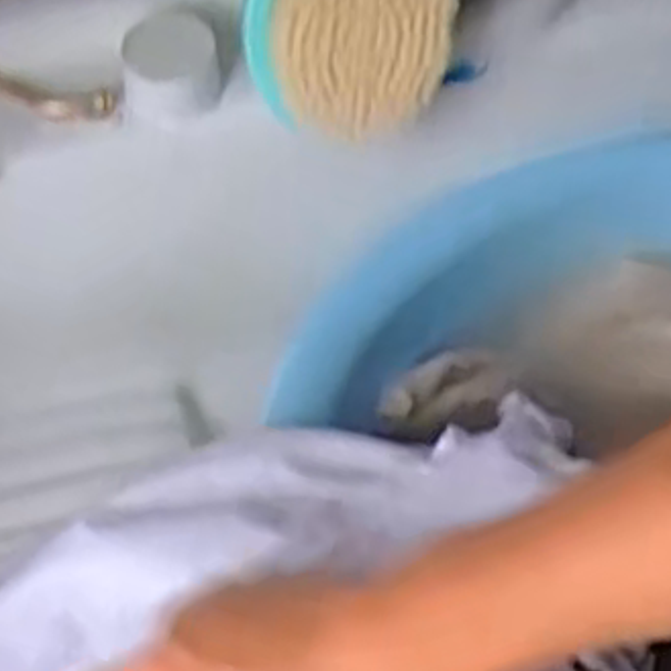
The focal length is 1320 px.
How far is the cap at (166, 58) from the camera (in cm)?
55.2
